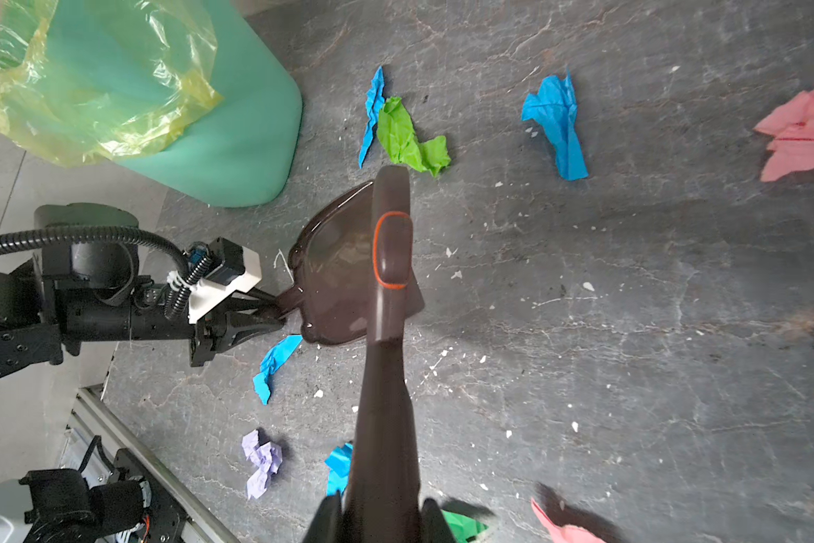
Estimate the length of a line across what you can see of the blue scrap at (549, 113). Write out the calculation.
Physical size ~ 8.4 cm
Edge pixels: (544, 79), (559, 174)
Apparent size = sqrt((559 - 544)**2 + (174 - 79)**2) = 96 px
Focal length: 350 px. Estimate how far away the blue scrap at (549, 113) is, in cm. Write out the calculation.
Depth = focal length * physical size / apparent size = 350 * 8.4 / 96 = 30.6 cm
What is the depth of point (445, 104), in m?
0.39
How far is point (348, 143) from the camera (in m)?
0.45
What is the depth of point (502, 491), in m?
0.29
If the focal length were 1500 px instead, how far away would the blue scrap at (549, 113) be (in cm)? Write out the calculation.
Depth = focal length * physical size / apparent size = 1500 * 8.4 / 96 = 131.2 cm
